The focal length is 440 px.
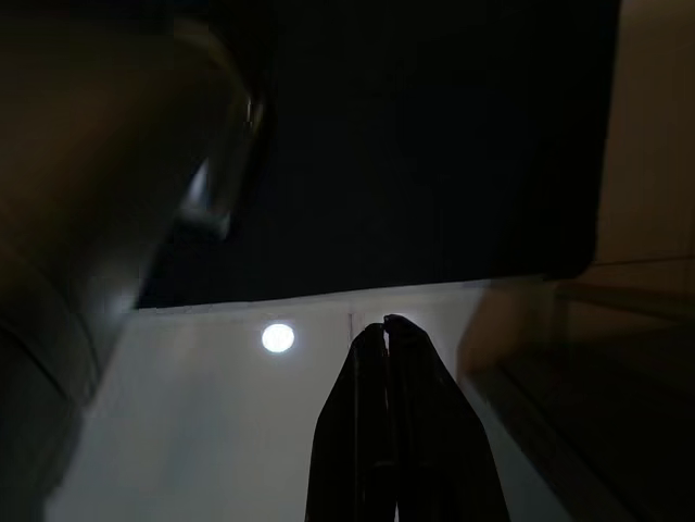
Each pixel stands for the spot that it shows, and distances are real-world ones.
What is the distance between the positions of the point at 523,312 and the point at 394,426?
0.680 m

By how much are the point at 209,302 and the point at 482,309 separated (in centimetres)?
40.6

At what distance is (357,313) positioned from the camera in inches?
25.45

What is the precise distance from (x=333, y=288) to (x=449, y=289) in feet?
0.569

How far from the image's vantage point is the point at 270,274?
0.612 metres

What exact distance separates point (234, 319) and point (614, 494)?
18.89 inches

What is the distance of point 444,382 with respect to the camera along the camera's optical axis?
80mm

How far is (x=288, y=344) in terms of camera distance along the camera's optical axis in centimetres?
64.4

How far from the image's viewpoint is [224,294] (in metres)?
0.610

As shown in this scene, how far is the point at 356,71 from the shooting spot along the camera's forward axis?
53.2cm

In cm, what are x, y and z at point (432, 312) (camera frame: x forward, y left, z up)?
(66.3, -12.7, -8.5)

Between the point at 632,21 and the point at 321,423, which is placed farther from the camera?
the point at 632,21

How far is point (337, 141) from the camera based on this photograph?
0.552 m

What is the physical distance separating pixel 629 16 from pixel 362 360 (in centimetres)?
71.2

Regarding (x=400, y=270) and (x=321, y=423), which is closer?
(x=321, y=423)

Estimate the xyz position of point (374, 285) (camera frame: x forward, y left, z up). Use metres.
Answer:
(0.631, -0.036, -0.042)

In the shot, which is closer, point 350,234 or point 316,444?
point 316,444

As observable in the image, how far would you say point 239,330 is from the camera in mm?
629

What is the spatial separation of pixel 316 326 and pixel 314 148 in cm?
25.5

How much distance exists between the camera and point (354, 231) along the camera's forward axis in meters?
0.601

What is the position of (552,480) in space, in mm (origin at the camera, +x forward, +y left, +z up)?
(428, -199, -219)
